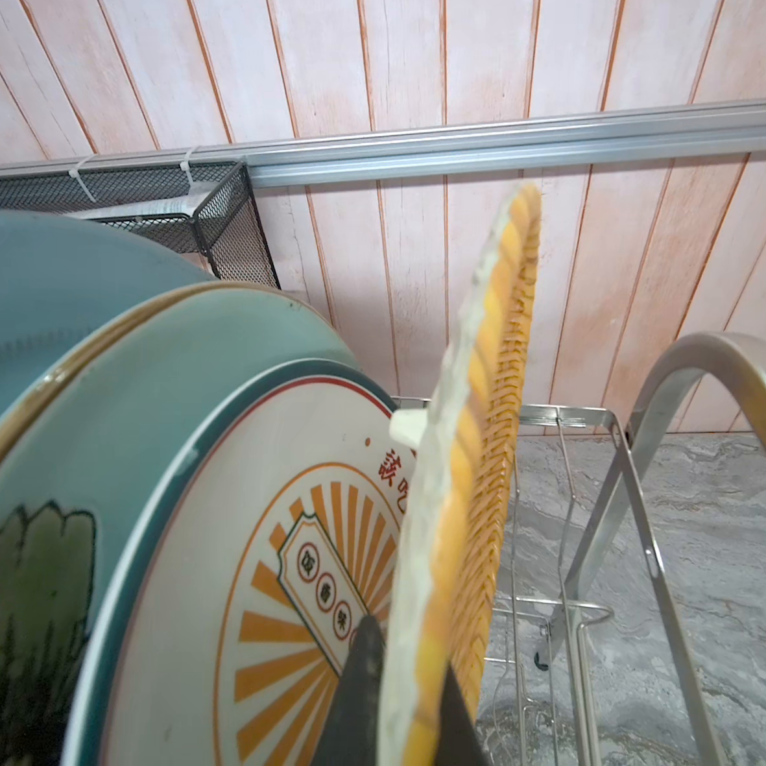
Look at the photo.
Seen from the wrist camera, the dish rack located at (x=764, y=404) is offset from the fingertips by 9.5 centimetres to the right.
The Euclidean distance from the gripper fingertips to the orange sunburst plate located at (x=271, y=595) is 3.7 centimetres.
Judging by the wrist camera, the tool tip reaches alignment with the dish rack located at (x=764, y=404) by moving up.
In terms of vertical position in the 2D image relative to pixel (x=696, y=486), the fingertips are further down.
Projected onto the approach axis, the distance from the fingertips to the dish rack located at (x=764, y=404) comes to 3.5 centimetres.
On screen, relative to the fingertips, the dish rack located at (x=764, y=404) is higher.
